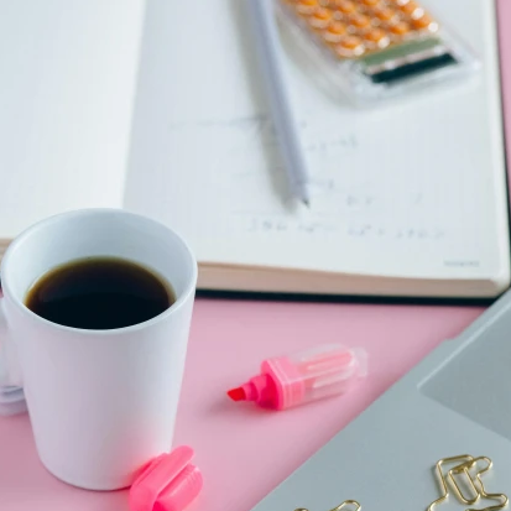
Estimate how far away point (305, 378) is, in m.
0.622
